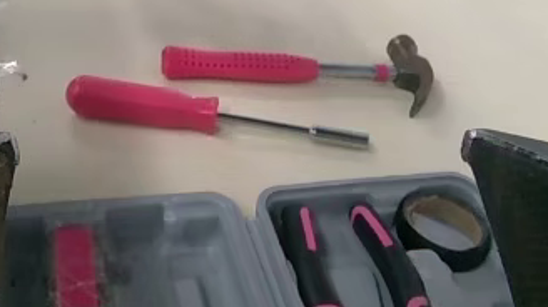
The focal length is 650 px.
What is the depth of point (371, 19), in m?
0.50
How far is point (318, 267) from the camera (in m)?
0.28
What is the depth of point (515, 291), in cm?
8.9
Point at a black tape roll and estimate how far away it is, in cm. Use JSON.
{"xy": [443, 206], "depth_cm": 31.9}
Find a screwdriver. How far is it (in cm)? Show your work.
Location: (96, 97)
Endpoints: (68, 94), (370, 140)
Apparent span = √((370 − 68)² + (140 − 94)²) = 305 px
Physical span ≈ 17.3 cm
Depth = focal length × physical span ÷ apparent span = 650 × 17.3 ÷ 305 = 36.9 cm
